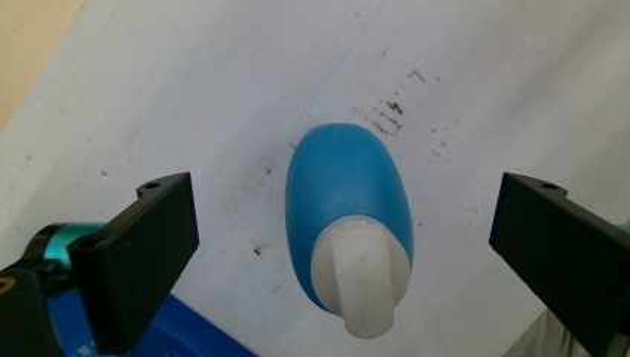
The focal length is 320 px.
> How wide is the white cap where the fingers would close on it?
Roughly 32 mm.
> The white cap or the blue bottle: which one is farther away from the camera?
I'd go with the blue bottle.
